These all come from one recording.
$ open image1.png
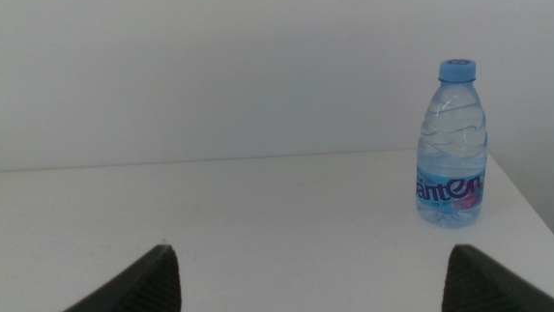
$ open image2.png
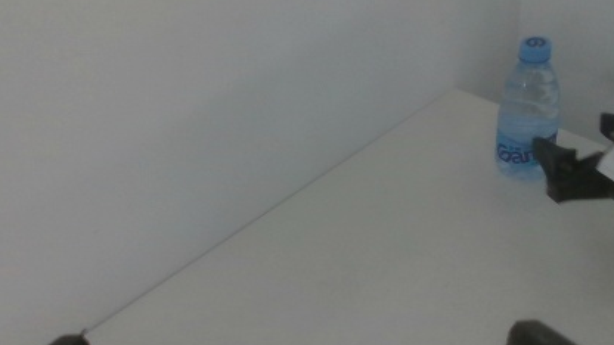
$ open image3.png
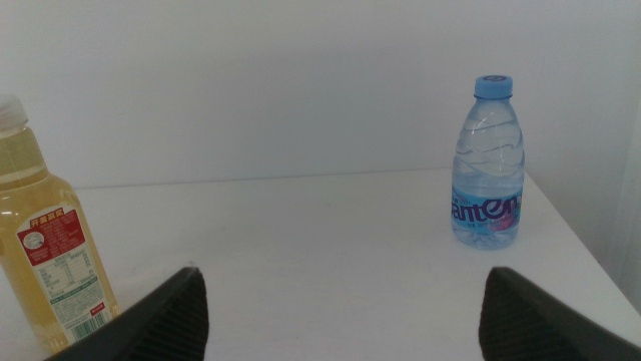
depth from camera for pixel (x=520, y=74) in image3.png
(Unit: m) 0.565 m
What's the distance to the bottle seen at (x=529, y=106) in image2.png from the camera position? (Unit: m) 0.726 m
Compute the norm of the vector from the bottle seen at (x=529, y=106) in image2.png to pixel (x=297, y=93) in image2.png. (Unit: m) 0.248 m
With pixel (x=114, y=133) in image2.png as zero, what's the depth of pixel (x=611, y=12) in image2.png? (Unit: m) 0.271 m
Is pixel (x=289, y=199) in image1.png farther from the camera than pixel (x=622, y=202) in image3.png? No
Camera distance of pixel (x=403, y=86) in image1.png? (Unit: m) 0.586 m
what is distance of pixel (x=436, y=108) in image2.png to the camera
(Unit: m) 0.899 m
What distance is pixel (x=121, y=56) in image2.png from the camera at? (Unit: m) 0.583 m
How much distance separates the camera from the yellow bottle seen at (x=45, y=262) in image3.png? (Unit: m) 0.311 m
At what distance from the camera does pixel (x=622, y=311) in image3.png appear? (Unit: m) 0.355 m
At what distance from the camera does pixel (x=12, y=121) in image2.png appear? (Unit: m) 0.542 m
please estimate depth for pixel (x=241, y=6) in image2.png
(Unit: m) 0.645 m
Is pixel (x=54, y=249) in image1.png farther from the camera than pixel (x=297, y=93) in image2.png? No
